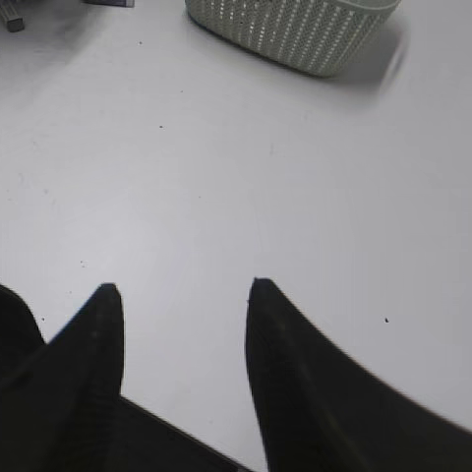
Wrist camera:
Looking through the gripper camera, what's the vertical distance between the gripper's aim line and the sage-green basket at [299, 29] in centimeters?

4.8 cm up.

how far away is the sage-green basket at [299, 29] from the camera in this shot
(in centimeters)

About 42.4 cm.

